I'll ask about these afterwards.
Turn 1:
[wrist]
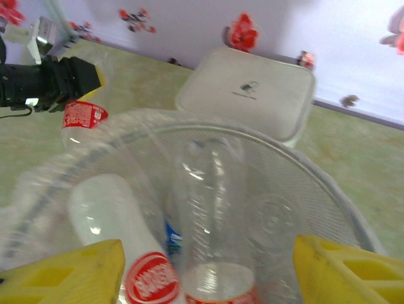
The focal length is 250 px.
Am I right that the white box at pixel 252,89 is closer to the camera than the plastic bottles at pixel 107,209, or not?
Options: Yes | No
No
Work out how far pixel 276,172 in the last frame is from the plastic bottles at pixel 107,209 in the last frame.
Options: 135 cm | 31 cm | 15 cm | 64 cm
15 cm
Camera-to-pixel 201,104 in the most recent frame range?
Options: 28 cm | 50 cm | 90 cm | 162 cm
50 cm
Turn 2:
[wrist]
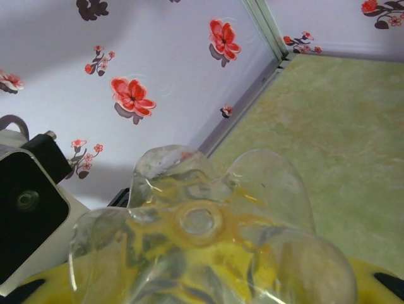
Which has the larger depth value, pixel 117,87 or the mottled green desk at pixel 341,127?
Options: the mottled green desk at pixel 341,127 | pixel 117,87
pixel 117,87
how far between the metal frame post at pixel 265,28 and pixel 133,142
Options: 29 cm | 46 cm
46 cm
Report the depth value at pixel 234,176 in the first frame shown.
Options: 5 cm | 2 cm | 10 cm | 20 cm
20 cm
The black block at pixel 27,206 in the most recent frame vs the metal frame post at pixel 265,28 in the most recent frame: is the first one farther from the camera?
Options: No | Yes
No
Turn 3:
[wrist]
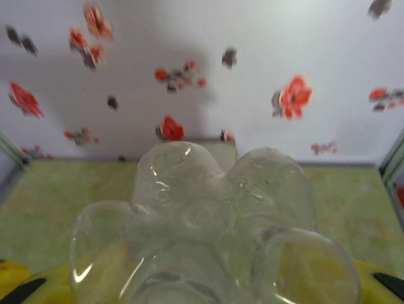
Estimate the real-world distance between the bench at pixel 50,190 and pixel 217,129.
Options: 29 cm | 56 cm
56 cm
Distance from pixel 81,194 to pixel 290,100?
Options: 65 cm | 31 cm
65 cm
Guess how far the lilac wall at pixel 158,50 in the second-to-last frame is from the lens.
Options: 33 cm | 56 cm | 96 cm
56 cm
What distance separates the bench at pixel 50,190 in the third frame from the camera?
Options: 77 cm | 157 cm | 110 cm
77 cm
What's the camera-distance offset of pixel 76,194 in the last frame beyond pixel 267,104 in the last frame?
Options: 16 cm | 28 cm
16 cm
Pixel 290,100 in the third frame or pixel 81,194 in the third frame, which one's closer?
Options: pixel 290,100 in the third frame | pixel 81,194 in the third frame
pixel 290,100 in the third frame
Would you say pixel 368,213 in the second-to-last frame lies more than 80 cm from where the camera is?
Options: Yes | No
No
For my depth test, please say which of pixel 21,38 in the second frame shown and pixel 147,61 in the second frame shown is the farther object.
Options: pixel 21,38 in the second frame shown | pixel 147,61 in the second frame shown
pixel 147,61 in the second frame shown
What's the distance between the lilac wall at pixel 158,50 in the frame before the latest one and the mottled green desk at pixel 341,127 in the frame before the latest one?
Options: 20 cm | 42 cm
42 cm
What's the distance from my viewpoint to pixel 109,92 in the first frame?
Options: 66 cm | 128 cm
66 cm
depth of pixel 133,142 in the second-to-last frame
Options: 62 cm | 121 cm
62 cm
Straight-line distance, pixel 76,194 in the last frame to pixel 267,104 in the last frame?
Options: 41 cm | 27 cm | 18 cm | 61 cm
61 cm
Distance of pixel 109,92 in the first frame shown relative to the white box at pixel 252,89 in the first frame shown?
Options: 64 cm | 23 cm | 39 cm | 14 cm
39 cm
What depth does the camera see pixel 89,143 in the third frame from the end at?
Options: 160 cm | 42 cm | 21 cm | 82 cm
21 cm
